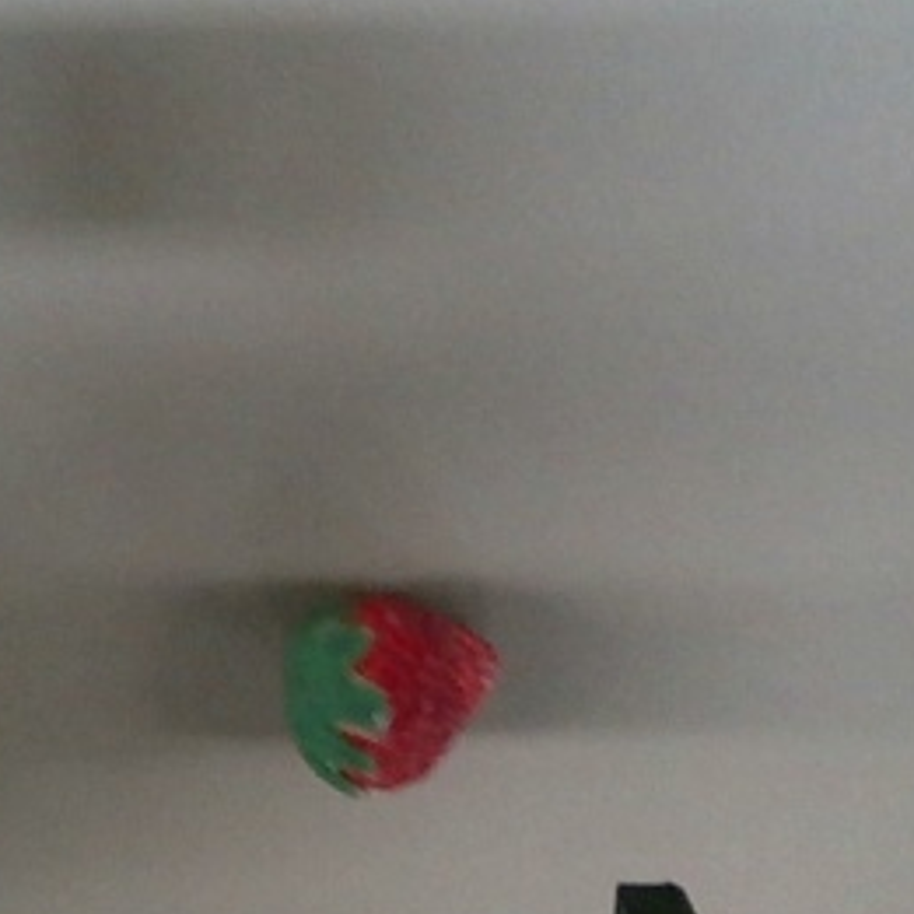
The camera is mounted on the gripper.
Question: How wide does the hand have to open to take the strawberry in inches?
Answer: 1.2 in

Question: What's the camera depth reading for the strawberry in inches?
Answer: 8.2 in

